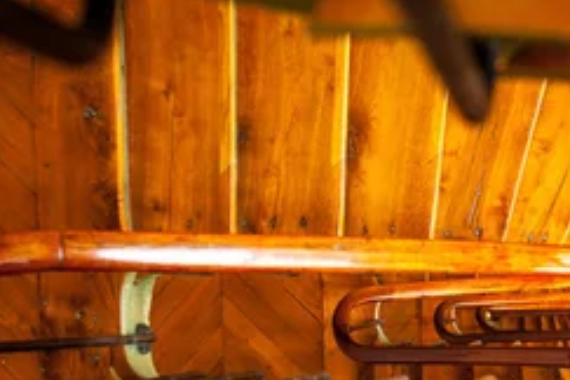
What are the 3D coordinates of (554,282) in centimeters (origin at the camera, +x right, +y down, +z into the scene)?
(81, 27, 222)

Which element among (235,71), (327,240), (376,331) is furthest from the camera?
(376,331)

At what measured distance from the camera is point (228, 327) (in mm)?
2786

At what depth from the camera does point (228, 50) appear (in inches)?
91.9

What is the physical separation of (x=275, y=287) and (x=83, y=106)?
964 mm

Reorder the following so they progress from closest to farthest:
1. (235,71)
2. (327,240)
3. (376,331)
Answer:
(327,240)
(235,71)
(376,331)

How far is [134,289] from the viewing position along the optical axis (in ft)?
6.80

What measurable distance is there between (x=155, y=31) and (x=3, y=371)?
3.57ft

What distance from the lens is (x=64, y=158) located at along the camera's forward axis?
93.9 inches

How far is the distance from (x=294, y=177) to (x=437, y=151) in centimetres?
53

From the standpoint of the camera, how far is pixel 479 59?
3.38 ft

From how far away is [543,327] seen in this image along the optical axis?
164 inches

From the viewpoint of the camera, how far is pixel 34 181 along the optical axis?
2.39m

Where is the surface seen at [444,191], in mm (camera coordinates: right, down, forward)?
(593, 6, 2825)

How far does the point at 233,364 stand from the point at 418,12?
7.39 feet

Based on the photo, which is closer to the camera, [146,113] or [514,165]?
[146,113]

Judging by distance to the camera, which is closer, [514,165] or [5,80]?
[5,80]

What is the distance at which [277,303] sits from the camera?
287cm

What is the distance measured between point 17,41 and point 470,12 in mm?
506

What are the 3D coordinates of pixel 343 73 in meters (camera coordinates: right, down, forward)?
(0.19, -0.36, 2.46)

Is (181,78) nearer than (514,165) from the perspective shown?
Yes

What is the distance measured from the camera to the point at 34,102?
2400 mm

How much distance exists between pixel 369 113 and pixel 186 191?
2.11ft
